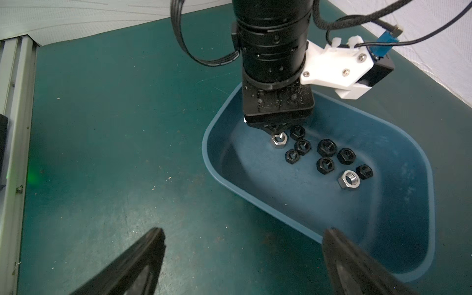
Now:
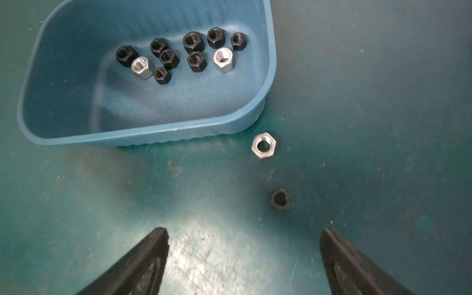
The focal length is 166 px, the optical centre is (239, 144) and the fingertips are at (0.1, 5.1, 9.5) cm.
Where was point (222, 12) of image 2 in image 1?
[362, 144]
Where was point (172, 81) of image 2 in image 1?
[297, 165]
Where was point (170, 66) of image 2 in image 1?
[301, 153]
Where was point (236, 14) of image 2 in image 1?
[372, 152]
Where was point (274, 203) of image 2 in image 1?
out of view
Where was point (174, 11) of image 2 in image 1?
[327, 120]
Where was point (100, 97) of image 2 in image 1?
[235, 138]
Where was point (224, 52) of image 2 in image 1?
[353, 176]
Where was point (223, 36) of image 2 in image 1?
[353, 160]
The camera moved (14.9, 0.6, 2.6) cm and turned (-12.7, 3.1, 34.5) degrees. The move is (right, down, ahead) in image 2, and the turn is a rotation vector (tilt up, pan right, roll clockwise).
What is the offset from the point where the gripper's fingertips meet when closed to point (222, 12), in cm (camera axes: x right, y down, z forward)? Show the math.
Same point in image 1: (362, 144)
Lens distortion: small
Corrected for the turn = (362, 144) rotated by (12.7, -3.1, -34.5) degrees = (324, 39)
Shift in x = 324 - 222 = 102 px
Pixels from centre = 324 - 239 = 85 px
Depth = (focal length × move right - pixels from centre × move ahead) / shift = (166 × 14.9 - 85 × 2.6) / 102 = (2473.4 - 221) / 102 = 2252.4 / 102 = 22.1 cm
Right of the camera ≈ -2.3 cm
Down from the camera ≈ -16.4 cm
From the fingertips = (right, down, depth) - fingertips = (-2.3, -16.4, 22.1) - (0.1, 5.1, 9.5) = (-2.4, -21.5, 12.6) cm
Would closing now pinch that exact spot? no
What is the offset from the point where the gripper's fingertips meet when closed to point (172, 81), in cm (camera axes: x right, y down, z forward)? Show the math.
Same point in image 1: (297, 165)
Lens distortion: small
Corrected for the turn = (297, 165) rotated by (12.7, -3.1, -34.5) degrees = (279, 96)
Shift in x = 279 - 172 = 107 px
Pixels from centre = 279 - 239 = 40 px
Depth = (focal length × move right - pixels from centre × move ahead) / shift = (166 × 14.9 - 40 × 2.6) / 107 = (2473.4 - 104) / 107 = 2369.4 / 107 = 22.1 cm
Right of the camera ≈ -8.9 cm
Down from the camera ≈ -7.9 cm
From the fingertips = (right, down, depth) - fingertips = (-8.9, -7.9, 22.1) - (0.1, 5.1, 9.5) = (-9.0, -13.0, 12.6) cm
Would closing now pinch that exact spot? no
